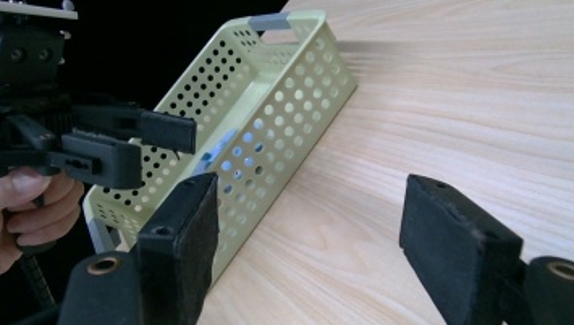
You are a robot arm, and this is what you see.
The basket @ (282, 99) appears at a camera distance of 308 millimetres.
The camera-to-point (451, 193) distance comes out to 88 millimetres.
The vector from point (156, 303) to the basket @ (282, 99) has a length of 254 millimetres.
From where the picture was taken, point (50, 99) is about 222 millimetres away.
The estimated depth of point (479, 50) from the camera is 294 millimetres.
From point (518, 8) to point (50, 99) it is 360 millimetres.
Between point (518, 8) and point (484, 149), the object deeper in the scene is point (518, 8).
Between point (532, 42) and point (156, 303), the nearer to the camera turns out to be point (156, 303).
